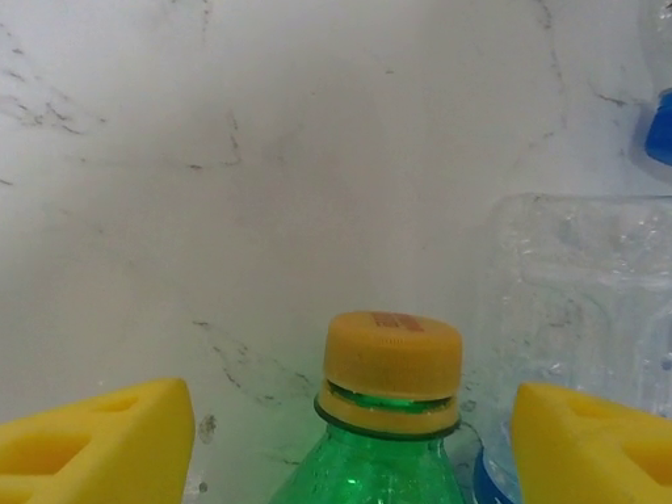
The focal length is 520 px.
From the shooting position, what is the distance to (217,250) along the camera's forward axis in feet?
0.409

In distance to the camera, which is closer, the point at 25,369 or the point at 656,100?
the point at 25,369

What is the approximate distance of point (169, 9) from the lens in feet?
0.373

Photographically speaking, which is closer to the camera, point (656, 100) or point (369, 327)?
point (369, 327)

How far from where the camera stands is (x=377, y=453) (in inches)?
4.14

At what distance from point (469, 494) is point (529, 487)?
8.1cm

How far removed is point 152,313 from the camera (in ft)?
0.399

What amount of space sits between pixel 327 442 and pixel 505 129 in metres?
0.100

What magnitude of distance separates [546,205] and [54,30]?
137 millimetres

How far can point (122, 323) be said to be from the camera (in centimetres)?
12.0

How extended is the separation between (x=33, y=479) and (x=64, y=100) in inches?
3.12

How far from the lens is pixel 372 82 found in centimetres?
13.2

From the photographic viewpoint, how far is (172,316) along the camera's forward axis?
123mm

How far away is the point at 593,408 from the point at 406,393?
0.116ft

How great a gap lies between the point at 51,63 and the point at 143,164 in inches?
1.06

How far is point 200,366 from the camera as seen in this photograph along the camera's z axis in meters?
0.127

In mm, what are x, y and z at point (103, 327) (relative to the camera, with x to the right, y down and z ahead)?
(-53, 17, 118)

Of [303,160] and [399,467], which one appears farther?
[303,160]

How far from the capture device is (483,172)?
0.148 meters

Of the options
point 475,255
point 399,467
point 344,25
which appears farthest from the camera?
point 475,255

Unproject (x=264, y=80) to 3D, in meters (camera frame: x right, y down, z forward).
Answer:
(-0.017, -0.041, 0.123)

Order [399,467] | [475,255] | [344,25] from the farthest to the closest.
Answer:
[475,255] > [344,25] > [399,467]

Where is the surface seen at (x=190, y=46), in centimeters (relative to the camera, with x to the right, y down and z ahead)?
(-3.3, -4.7, 11.6)
